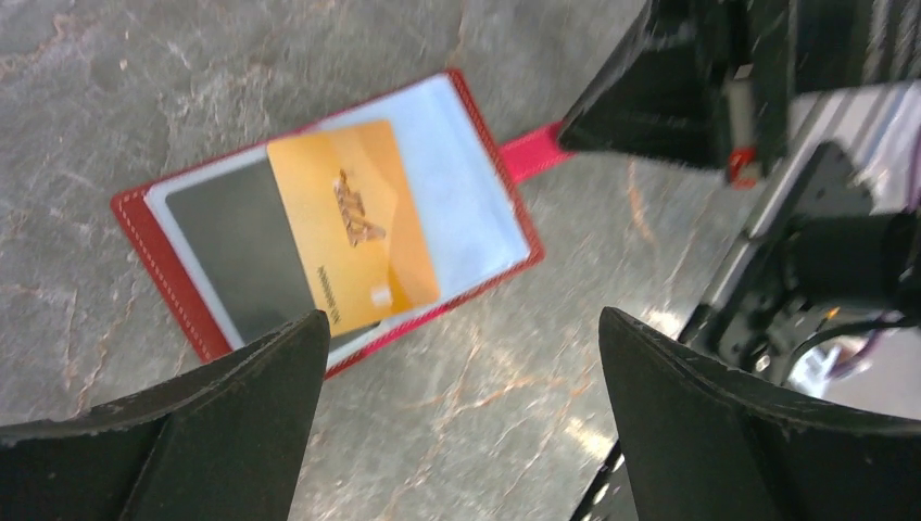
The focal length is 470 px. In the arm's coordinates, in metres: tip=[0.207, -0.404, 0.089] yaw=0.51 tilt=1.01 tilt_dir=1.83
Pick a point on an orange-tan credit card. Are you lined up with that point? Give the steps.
Orange-tan credit card: pixel (353, 223)
Where the gripper would land if lowered vertically: (407, 314)
Offset right in the picture ~ -0.025 m
Offset up in the picture ~ 0.040 m
Picture right, in the arm's axes = (cos(yaw), sin(yaw)) = (cos(0.51), sin(0.51)) = (0.873, 0.488)
Picture up, in the arm's axes = (-sin(yaw), cos(yaw)) = (-0.488, 0.873)
Move = offset right * picture right + offset up * picture up = -0.025 * (0.873, 0.488) + 0.040 * (-0.488, 0.873) = (-0.041, 0.023) m
Goal = tip + move = (0.207, -0.404) + (-0.041, 0.023) = (0.166, -0.381) m
Length of the move = sqrt((-0.041)**2 + 0.023**2) = 0.047 m
Lined up (within 0.02 m)? 0.047 >= 0.02, so no
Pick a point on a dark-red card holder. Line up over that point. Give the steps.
Dark-red card holder: pixel (180, 290)
Where the gripper would land if lowered vertically: (407, 314)
Offset right in the picture ~ -0.090 m
Offset up in the picture ~ 0.011 m
Picture right, in the arm's axes = (cos(yaw), sin(yaw)) = (cos(0.51), sin(0.51)) = (0.873, 0.488)
Picture up, in the arm's axes = (-sin(yaw), cos(yaw)) = (-0.488, 0.873)
Move = offset right * picture right + offset up * picture up = -0.090 * (0.873, 0.488) + 0.011 * (-0.488, 0.873) = (-0.084, -0.034) m
Goal = tip + move = (0.207, -0.404) + (-0.084, -0.034) = (0.123, -0.438) m
Length of the move = sqrt((-0.084)**2 + (-0.034)**2) = 0.091 m
Lined up to begin with (within 0.02 m)? 0.091 >= 0.02, so no
